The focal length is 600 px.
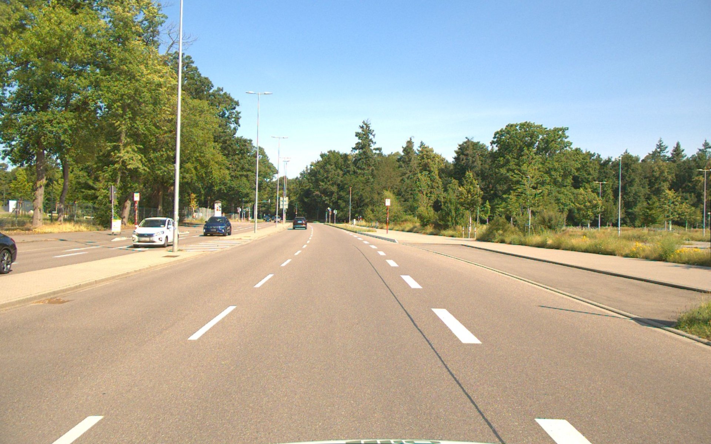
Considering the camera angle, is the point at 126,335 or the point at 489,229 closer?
the point at 126,335

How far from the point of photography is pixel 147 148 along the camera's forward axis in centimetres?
6314

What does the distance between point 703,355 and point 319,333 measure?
4614mm

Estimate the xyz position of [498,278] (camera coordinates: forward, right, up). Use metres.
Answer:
(15.64, 3.58, -1.49)

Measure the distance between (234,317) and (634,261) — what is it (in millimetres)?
16943

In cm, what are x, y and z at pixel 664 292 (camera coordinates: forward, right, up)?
(1264, 640, -150)

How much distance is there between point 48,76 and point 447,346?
4180cm

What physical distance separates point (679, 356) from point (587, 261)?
46.4ft

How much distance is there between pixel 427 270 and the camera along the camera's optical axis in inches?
681

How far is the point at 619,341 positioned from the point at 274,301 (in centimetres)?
579

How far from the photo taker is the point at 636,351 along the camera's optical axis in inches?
280

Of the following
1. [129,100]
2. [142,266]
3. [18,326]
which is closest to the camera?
[18,326]

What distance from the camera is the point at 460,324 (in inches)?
338

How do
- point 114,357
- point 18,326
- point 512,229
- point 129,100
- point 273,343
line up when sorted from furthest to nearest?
point 129,100, point 512,229, point 18,326, point 273,343, point 114,357

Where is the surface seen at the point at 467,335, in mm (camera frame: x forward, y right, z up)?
(7805, 1384, -1461)

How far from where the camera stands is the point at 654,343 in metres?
7.62

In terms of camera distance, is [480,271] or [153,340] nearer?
[153,340]

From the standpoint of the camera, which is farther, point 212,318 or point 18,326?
point 212,318

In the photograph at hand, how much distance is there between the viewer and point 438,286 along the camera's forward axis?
13404 mm

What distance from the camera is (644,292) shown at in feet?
41.8

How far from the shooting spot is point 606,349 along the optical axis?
23.5 feet

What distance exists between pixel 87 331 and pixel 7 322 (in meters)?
1.58

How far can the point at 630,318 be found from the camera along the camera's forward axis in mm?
9557
